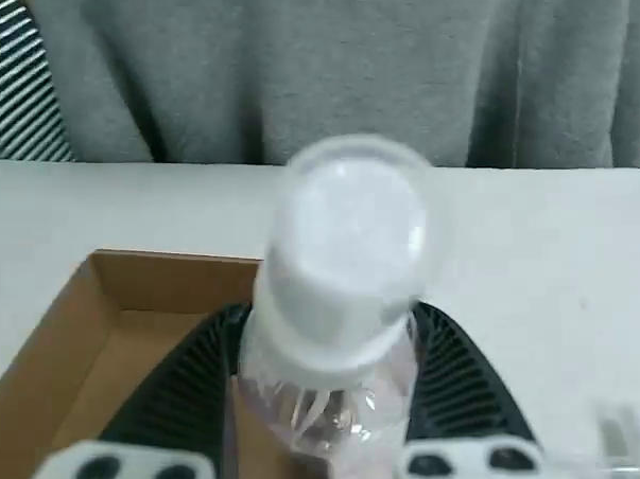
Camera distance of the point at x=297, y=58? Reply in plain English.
The scene depth at the point at x=297, y=58 is 385 millimeters.
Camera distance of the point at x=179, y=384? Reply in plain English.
The scene depth at the point at x=179, y=384 is 97 millimeters.
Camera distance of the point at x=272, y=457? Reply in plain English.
The scene depth at the point at x=272, y=457 is 252 millimeters.
